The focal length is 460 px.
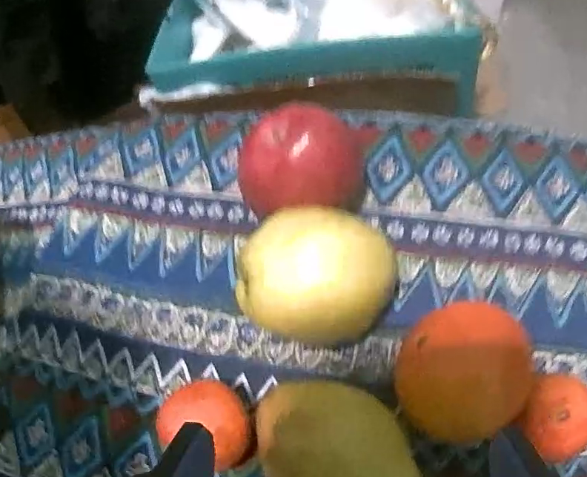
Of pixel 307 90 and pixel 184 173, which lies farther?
pixel 307 90

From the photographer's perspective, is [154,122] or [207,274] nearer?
[207,274]

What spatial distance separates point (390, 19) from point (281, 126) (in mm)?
282

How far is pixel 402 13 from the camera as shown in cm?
43.8

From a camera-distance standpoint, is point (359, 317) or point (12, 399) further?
point (12, 399)

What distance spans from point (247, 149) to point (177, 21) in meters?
0.38

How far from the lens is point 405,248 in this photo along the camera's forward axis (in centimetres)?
26.6

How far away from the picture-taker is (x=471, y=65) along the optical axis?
0.43m

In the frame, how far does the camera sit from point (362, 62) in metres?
0.44

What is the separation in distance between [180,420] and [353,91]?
0.38 metres

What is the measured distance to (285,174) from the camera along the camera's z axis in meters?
0.24

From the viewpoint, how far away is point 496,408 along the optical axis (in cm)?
16.5

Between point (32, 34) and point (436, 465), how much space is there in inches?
27.05

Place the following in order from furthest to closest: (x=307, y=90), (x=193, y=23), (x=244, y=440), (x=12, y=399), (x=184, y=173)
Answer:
(x=193, y=23), (x=307, y=90), (x=184, y=173), (x=12, y=399), (x=244, y=440)

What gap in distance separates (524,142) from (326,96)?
25.0cm

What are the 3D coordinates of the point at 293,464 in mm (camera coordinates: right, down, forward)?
(-1, 89, 167)

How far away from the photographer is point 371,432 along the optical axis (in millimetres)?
167

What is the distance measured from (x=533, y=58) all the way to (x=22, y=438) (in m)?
1.15

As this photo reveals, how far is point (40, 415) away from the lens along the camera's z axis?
227mm

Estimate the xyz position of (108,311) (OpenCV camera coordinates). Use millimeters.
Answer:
(-115, 41, 263)

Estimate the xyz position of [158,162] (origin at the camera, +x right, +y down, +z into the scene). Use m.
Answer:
(-0.099, -0.057, 0.324)

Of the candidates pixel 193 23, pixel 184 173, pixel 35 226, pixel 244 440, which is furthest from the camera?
pixel 193 23

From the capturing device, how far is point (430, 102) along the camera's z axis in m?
0.47
